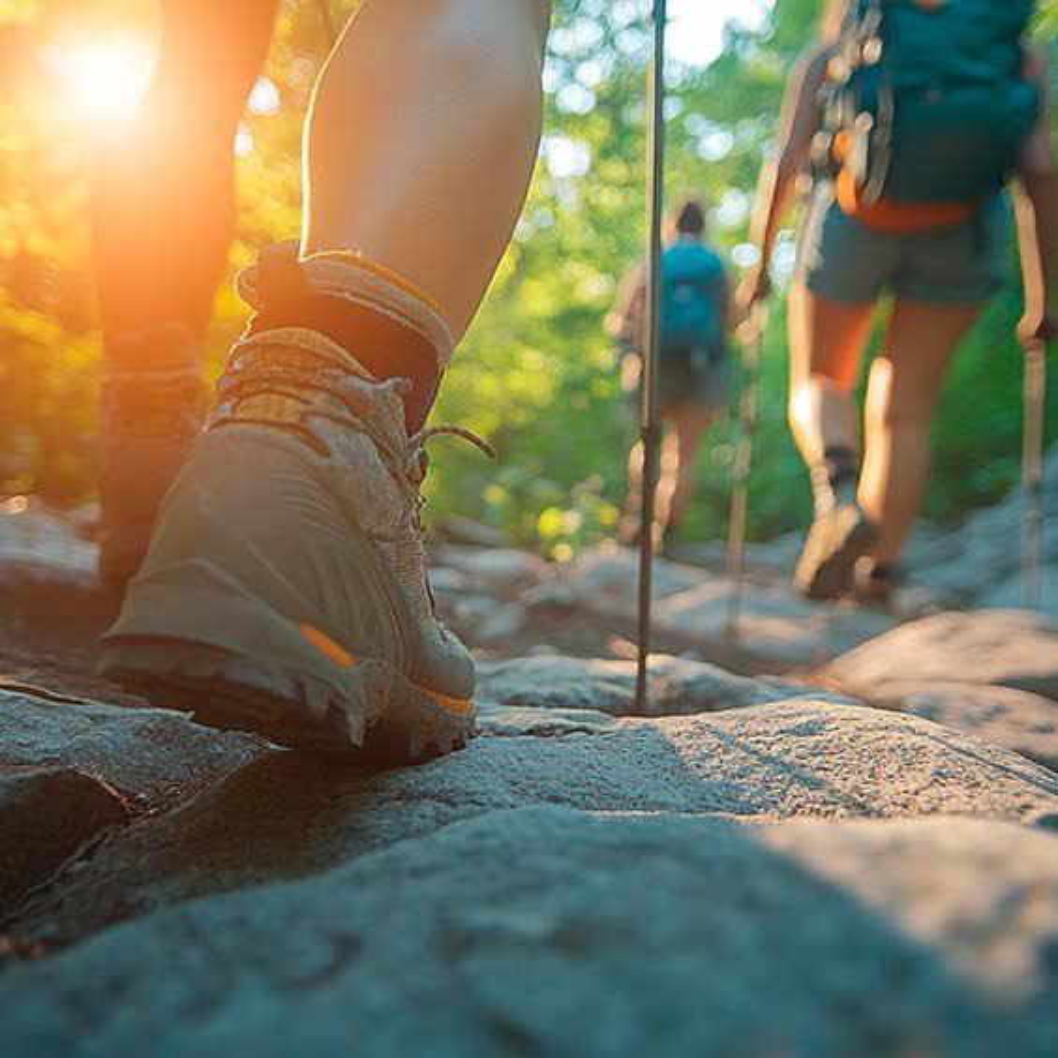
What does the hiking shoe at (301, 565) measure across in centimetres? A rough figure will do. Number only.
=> 10
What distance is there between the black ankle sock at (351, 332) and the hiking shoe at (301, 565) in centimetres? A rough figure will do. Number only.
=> 10
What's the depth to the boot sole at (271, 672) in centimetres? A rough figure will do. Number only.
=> 49
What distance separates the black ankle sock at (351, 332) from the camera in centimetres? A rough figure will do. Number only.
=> 57
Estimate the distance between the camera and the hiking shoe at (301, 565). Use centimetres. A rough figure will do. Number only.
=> 52
